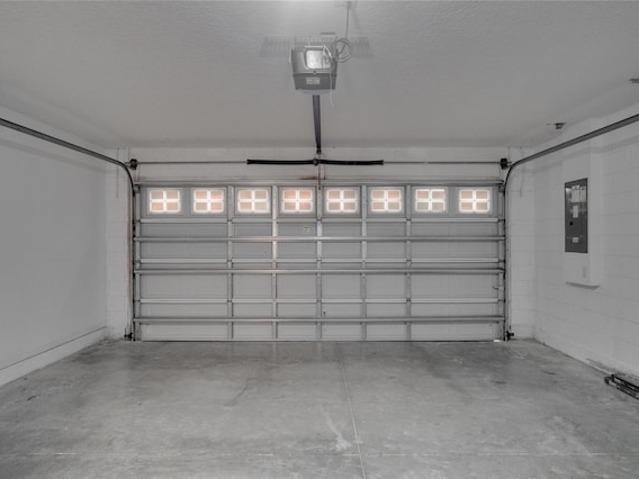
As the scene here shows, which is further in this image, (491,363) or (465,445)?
(491,363)

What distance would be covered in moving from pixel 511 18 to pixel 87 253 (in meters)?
5.72

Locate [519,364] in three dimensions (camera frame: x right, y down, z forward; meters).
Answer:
(2.45, 1.54, 4.75)

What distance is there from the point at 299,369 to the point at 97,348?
3056 millimetres

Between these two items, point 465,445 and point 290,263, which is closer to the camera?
point 465,445

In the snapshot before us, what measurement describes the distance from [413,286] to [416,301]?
24cm

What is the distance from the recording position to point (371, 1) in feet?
7.50

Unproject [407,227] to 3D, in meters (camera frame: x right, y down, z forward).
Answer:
(1.35, -0.18, 5.92)

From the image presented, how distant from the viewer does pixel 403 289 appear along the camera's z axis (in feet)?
19.5

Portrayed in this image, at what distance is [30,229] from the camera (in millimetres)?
4532

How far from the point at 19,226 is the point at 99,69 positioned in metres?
2.28

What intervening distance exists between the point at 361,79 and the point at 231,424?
316 centimetres

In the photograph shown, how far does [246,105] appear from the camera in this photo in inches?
162

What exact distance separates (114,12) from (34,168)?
3.07 metres

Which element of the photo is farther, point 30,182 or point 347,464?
point 30,182

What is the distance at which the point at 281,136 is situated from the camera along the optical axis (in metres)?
5.35

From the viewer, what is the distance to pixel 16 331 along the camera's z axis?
4298mm

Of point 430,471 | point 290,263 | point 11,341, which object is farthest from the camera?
point 290,263

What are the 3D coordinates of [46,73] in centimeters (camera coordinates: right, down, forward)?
(-232, -141, 333)

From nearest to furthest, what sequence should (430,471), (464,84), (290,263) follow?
(430,471), (464,84), (290,263)

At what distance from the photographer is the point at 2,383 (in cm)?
411

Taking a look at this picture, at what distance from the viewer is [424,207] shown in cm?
598

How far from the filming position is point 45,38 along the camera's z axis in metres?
2.74
